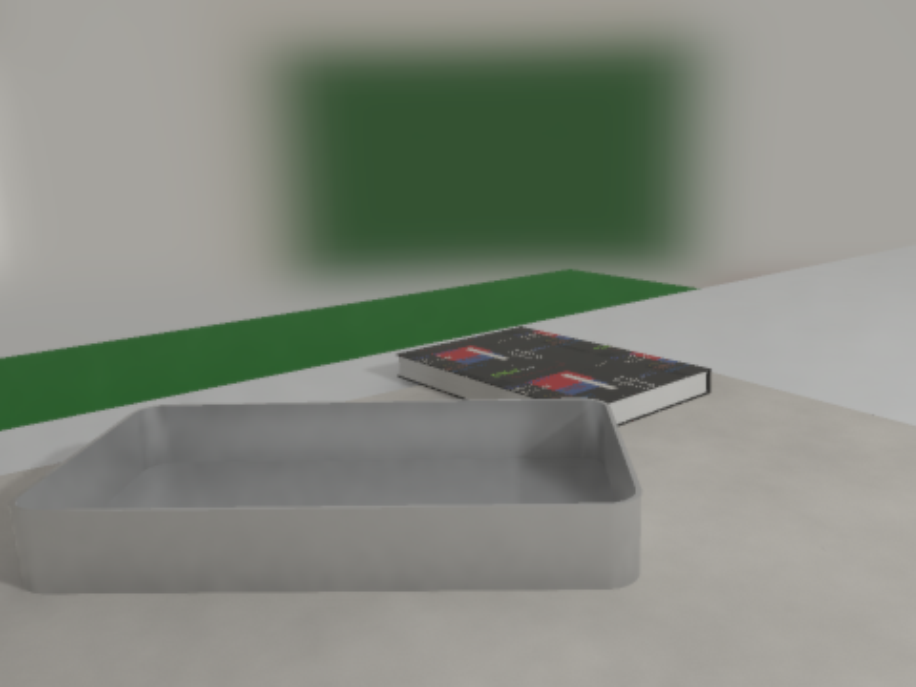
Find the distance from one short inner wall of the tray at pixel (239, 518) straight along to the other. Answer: 24.8 cm
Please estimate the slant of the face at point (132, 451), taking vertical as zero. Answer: 0 degrees
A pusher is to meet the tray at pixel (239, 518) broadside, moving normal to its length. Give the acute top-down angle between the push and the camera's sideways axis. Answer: 86 degrees
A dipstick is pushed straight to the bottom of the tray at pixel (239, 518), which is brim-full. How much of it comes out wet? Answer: 3.3 cm
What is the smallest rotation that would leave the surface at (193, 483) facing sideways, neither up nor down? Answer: 90 degrees
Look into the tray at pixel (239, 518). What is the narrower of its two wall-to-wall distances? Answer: 12.9 cm
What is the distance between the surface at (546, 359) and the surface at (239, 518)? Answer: 30.8 cm
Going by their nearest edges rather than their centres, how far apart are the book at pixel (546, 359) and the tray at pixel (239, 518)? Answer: 3.0 cm
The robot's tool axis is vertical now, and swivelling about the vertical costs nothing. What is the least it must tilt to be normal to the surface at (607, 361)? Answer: 0 degrees
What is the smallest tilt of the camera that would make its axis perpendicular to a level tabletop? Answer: 76 degrees
